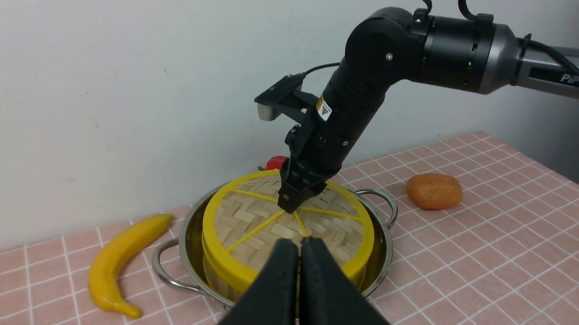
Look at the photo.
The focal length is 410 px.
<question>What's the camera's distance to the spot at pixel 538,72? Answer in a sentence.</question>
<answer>The z-distance from the camera to the spot at pixel 538,72 is 31.6 centimeters.</answer>
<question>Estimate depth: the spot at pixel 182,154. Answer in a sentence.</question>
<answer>In camera coordinates, the spot at pixel 182,154 has a depth of 62.2 centimeters.</answer>
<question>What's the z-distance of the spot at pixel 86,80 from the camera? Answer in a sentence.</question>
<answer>Measured from the camera, the spot at pixel 86,80 is 50.1 centimeters away.</answer>
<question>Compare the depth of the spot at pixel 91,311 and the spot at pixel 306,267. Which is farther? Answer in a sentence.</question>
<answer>Of the spot at pixel 91,311 and the spot at pixel 306,267, the more distant from the viewpoint is the spot at pixel 91,311.</answer>
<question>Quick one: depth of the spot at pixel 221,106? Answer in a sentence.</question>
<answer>The spot at pixel 221,106 appears at a camera distance of 61.1 centimeters.</answer>
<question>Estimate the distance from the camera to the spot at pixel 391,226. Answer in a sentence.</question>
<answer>Measured from the camera, the spot at pixel 391,226 is 64.0 centimeters away.</answer>
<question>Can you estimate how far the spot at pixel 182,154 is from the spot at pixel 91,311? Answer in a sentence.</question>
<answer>The actual distance between the spot at pixel 91,311 and the spot at pixel 182,154 is close to 24.5 centimeters.</answer>
